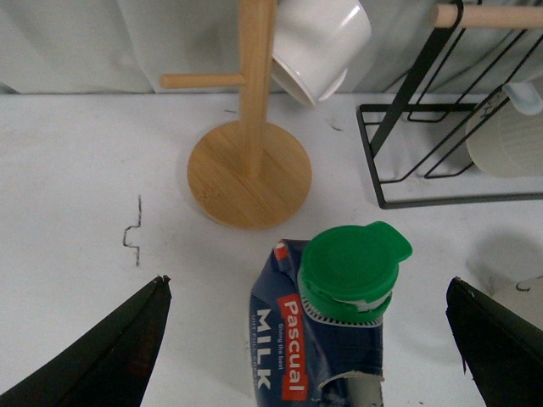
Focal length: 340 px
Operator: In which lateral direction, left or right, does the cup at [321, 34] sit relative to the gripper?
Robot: right
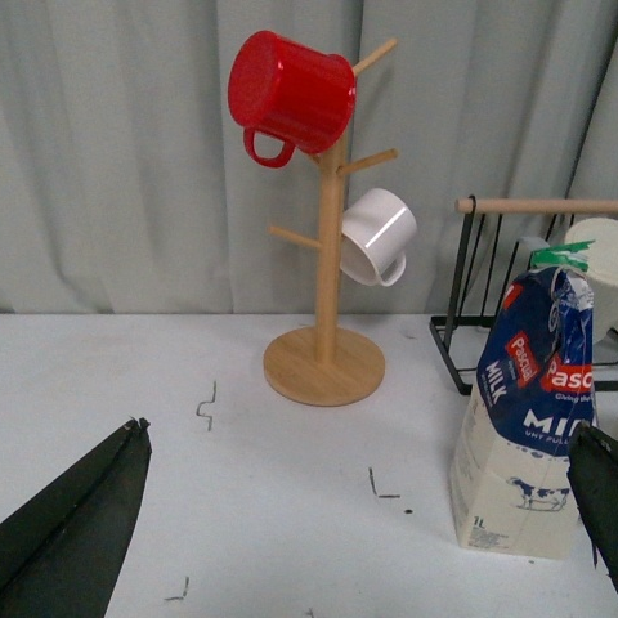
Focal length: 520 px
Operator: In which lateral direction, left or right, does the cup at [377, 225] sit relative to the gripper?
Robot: right
